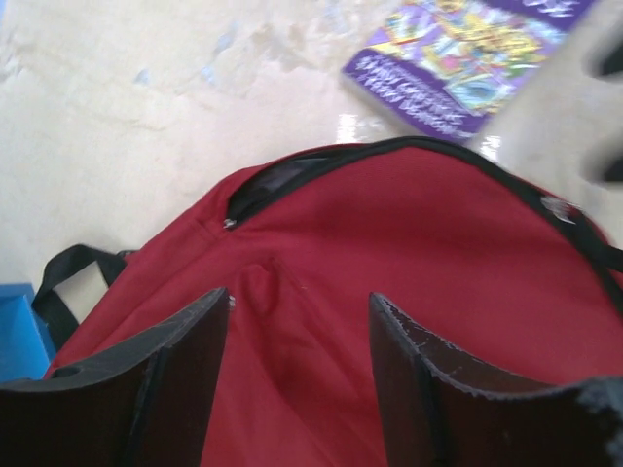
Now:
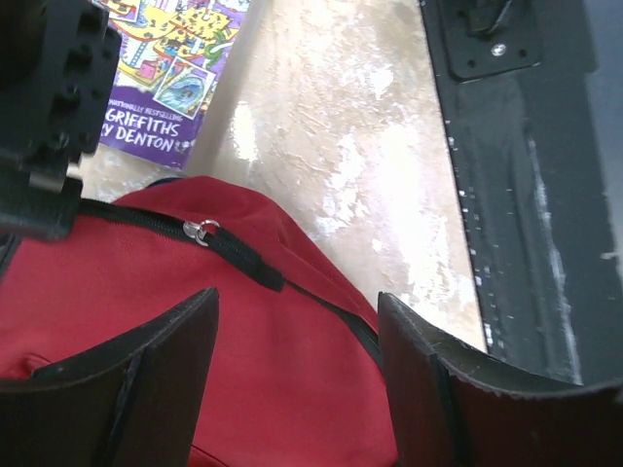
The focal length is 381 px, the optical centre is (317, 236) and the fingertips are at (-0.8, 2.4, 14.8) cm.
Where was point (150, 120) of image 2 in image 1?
[436, 103]
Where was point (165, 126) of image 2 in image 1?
[448, 114]
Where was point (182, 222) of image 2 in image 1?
[541, 195]
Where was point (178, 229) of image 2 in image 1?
[535, 199]
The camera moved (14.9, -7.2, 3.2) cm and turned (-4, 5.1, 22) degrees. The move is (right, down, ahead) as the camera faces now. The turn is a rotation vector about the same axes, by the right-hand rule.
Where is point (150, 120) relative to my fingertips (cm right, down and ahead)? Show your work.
Same point in image 1: (436, 103)
Lens distortion: small
Without the rotation = (436, 103) rotated by (4, -5.1, -22) degrees = (340, 46)
Disparity in x = 340 - 150 = 190 px
Pixels from centre = 340 - 317 = 23 px
Depth = (focal length · move right - pixels from centre · move ahead) / disparity = (381 · 14.9 - 23 · 3.2) / 190 = (5676.9 - 73.6) / 190 = 5603.3 / 190 = 29.5 cm
Right of the camera ≈ -13.1 cm
Down from the camera ≈ -9.1 cm
From the fingertips = (right, down, depth) - fingertips = (-13.1, -9.1, 29.5) - (-0.8, 2.4, 14.8) = (-12.3, -11.5, 14.7) cm
Between the fingers? no
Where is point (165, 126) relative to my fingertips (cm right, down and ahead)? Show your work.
Same point in image 1: (448, 114)
Lens distortion: small
Without the rotation = (448, 114) rotated by (4, -5.1, -22) degrees = (355, 53)
Disparity in x = 355 - 165 = 190 px
Pixels from centre = 355 - 317 = 38 px
Depth = (focal length · move right - pixels from centre · move ahead) / disparity = (381 · 14.9 - 38 · 3.2) / 190 = (5676.9 - 121.6) / 190 = 5555.3 / 190 = 29.2 cm
Right of the camera = (x - centre x) · depth / focal length = (165 - 317) · 29.2 / 381 = -11.6 cm
Down from the camera = (y - centre y) · depth / focal length = (126 - 236) · 29.2 / 381 = -8.4 cm
From the fingertips = (right, down, depth) - fingertips = (-11.6, -8.4, 29.2) - (-0.8, 2.4, 14.8) = (-10.8, -10.8, 14.4) cm
Between the fingers? no
